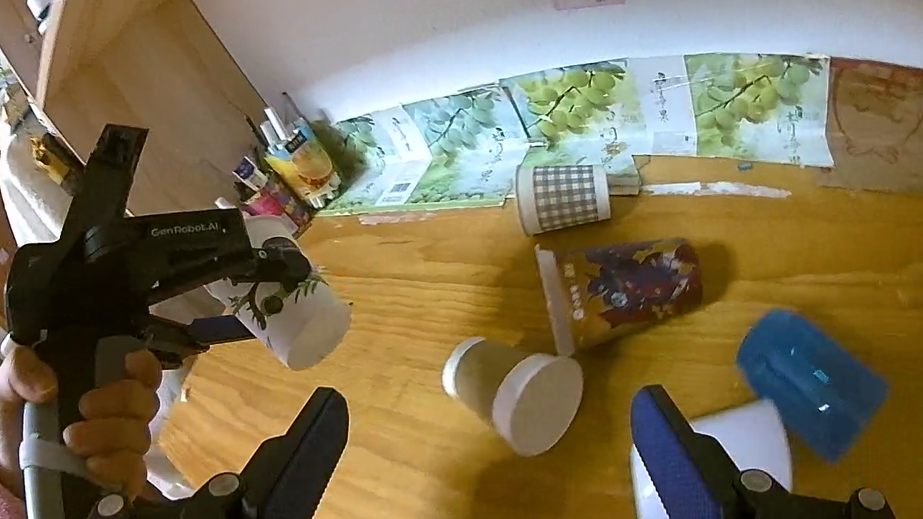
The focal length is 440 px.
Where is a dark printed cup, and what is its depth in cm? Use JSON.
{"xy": [619, 291], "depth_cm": 28.1}
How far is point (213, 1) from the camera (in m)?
0.464
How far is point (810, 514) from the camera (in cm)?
6.1
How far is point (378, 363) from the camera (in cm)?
41.1
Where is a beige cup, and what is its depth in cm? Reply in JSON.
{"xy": [512, 391], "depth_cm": 25.9}
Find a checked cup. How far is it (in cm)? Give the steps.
Position in the image: (562, 198)
Edges: (517, 202), (608, 192)
Size in the image = sqrt((608 - 517)^2 + (202 - 192)^2) = 92 px
Physical size: about 8.2 cm
Depth = focal length * physical size / size in the image = 440 * 8.2 / 92 = 39.2 cm
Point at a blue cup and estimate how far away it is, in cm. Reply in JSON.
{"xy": [809, 391], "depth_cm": 19.3}
